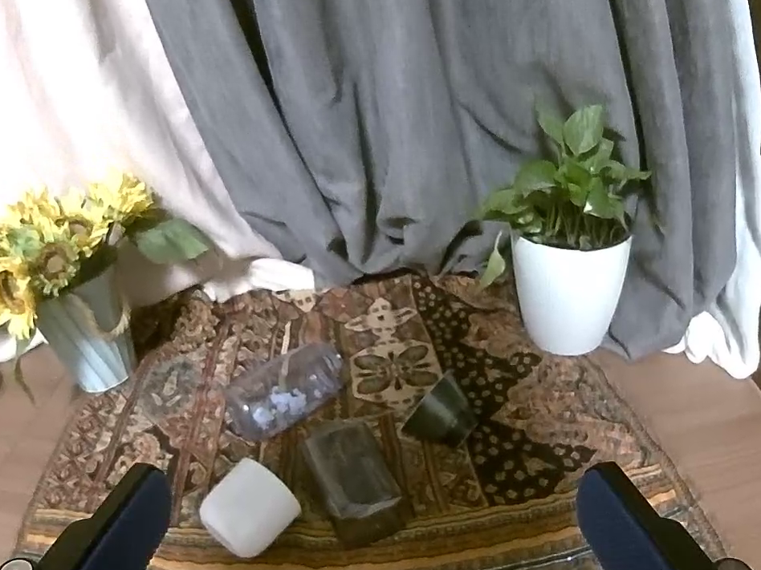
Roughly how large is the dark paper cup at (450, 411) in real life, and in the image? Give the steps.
Real size ≈ 5.8 cm
Endpoints: (423, 441), (465, 395)
Size in pixels = √((465 - 423)² + (441 - 395)²) = 62 px
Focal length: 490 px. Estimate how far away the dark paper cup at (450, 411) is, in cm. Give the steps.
Distance from the camera = focal length × real size / size in pixels = 490 × 5.8 / 62 = 45.8 cm
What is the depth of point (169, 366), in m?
0.636
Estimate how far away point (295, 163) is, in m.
0.568
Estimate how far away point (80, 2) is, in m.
0.433
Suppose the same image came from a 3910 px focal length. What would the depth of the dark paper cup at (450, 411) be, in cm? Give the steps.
Distance from the camera = focal length × real size / size in pixels = 3910 × 5.8 / 62 = 365.8 cm
